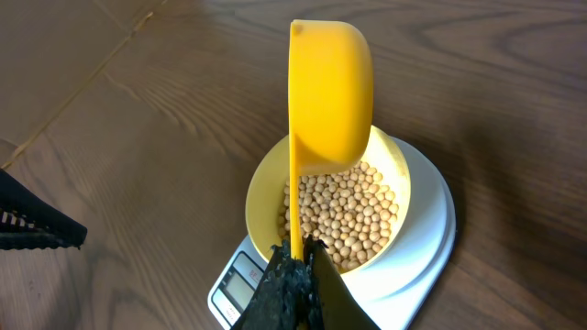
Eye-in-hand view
The pale yellow bowl near (383, 156) lies ahead of the gripper tips, along the gripper axis, by 0.12m.
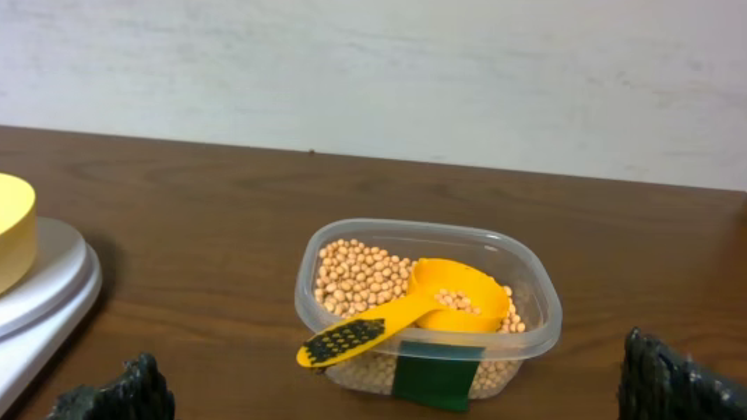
The white scale near (0, 339) lies ahead of the gripper tips, along the gripper axis, by 0.14m.
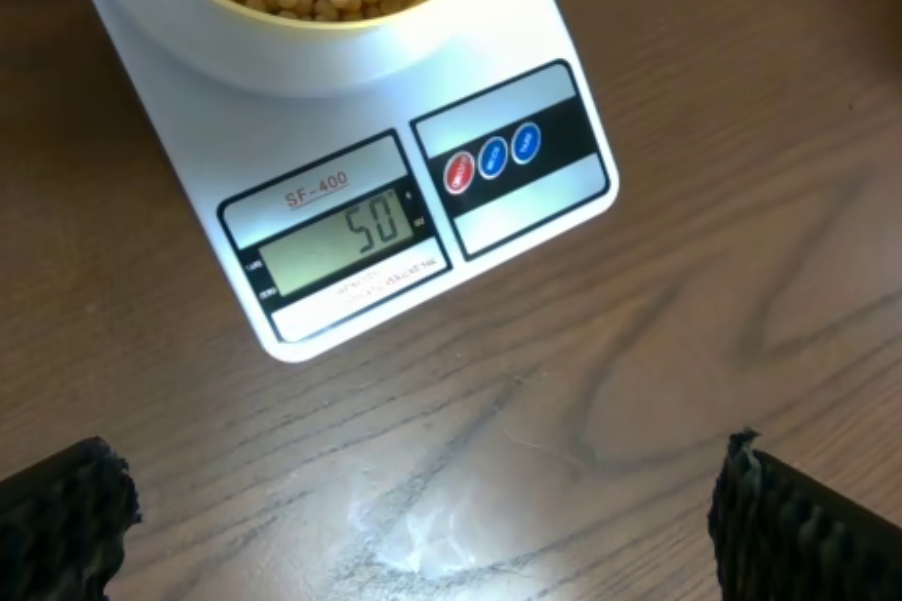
The white scale near (371, 192) lies ahead of the gripper tips, along the gripper axis, by 0.14m.
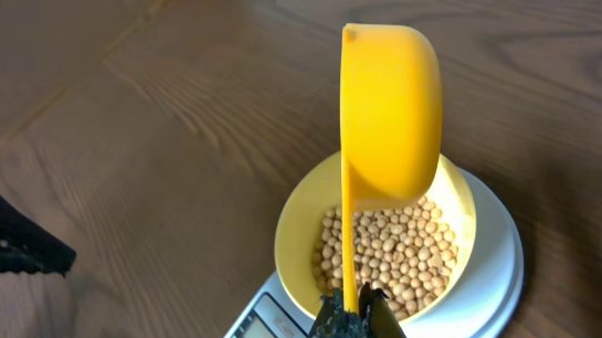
The yellow scoop near (389, 90) lies ahead of the gripper tips, along the gripper axis, by 0.03m.
